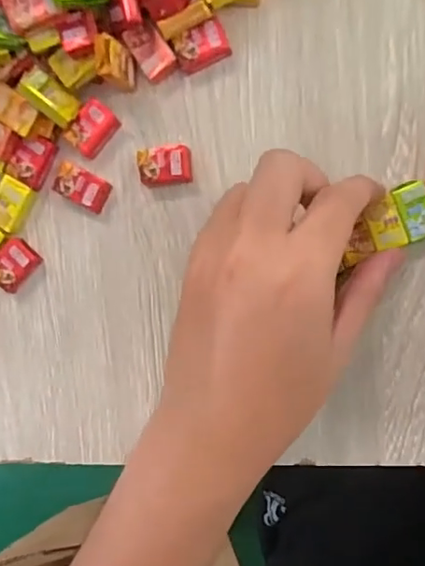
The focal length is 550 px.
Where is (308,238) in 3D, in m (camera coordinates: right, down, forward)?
(0.041, -0.017, 0.225)

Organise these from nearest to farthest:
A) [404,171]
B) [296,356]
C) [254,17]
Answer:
[296,356] < [404,171] < [254,17]

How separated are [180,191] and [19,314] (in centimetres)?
11.6

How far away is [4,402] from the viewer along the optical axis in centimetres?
33.7

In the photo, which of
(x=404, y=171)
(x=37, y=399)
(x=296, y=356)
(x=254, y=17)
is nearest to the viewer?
(x=296, y=356)

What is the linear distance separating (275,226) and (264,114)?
0.090 metres

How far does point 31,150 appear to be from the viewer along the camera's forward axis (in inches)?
12.83

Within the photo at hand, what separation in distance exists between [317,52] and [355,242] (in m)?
0.095

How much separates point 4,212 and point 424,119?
0.737 ft

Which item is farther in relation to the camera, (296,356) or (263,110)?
(263,110)

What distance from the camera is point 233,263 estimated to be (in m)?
0.229

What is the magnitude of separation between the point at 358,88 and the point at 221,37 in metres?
0.071

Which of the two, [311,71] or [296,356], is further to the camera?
[311,71]

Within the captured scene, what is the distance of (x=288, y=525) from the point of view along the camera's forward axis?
462 millimetres

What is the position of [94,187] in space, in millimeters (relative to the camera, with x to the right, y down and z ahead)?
(-56, -46, 315)

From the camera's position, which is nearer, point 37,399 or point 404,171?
point 404,171

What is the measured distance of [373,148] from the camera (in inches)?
10.88

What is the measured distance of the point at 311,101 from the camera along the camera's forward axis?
289 mm

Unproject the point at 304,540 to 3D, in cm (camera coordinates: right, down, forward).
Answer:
(8.1, 23.1, 45.3)

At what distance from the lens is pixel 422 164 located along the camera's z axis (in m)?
0.268

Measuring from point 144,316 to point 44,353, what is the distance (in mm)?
64

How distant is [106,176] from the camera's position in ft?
1.055

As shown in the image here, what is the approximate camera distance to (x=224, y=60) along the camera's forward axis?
303 millimetres
